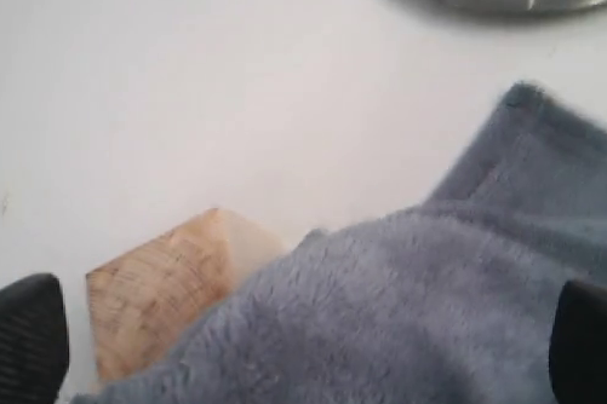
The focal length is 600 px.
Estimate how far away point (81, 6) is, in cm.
47.8
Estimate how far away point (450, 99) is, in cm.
34.2
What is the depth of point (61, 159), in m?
0.44
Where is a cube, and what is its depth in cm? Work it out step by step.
Pixel: (153, 287)
Opposite edges: (92, 332), (276, 237)
Apparent span = √((276 - 92)² + (332 - 237)²) = 207 px
Physical span ≈ 10.8 cm
Depth = focal length · physical span / apparent span = 600 · 10.8 / 207 = 31.3 cm
